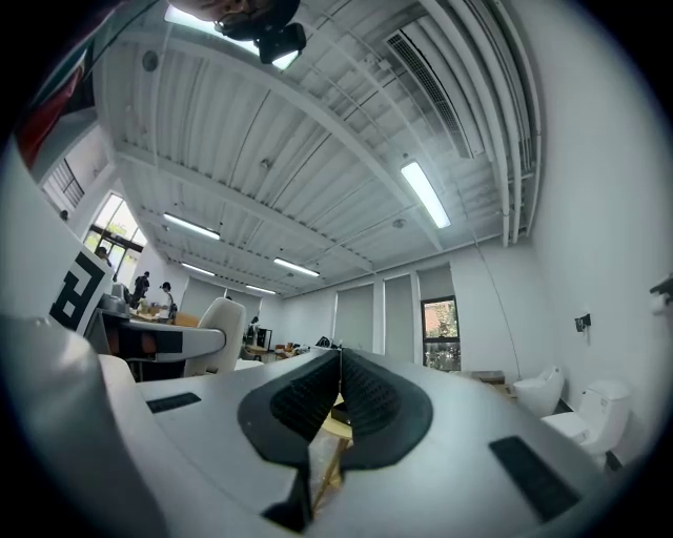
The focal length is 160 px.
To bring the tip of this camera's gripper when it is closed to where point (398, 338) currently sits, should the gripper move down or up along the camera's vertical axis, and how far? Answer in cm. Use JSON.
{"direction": "down", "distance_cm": 167.1}

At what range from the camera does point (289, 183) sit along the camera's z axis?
7.268 ft

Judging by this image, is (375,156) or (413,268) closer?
(375,156)

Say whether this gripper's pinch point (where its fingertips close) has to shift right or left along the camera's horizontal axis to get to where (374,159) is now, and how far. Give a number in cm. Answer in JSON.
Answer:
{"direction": "right", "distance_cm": 43.4}

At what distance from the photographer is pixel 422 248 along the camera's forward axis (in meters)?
3.52

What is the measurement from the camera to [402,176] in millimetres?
1938

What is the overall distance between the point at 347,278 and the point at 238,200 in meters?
3.81

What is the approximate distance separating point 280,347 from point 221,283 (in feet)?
11.18

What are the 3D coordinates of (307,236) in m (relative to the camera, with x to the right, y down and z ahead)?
(-0.619, -0.671, 3.198)

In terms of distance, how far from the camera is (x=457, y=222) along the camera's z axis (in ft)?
8.41

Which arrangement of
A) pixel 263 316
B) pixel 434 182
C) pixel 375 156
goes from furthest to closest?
pixel 263 316 → pixel 434 182 → pixel 375 156

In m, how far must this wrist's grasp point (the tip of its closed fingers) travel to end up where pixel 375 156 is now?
2.13

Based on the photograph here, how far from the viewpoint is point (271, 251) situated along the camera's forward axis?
424.9 cm

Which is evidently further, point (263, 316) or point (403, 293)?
point (263, 316)

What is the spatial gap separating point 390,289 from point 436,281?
1.26 meters

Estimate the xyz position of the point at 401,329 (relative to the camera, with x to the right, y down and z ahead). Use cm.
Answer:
(157.3, 148.8, 365.0)

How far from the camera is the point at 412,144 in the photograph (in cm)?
151.2

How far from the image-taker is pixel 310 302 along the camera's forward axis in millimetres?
6093

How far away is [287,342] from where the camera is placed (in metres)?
5.76

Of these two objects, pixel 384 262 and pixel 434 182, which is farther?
pixel 384 262

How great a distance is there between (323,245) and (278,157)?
1.96m

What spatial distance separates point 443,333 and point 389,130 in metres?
3.77

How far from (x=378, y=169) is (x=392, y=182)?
0.893 ft

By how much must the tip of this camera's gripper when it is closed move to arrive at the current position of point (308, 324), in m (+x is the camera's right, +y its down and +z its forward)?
(-1.099, 2.036, 5.720)

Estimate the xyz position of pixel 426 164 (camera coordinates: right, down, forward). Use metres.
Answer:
(1.169, -1.387, 1.710)

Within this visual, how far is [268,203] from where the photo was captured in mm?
2620

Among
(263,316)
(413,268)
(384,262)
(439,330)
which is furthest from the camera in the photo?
(263,316)
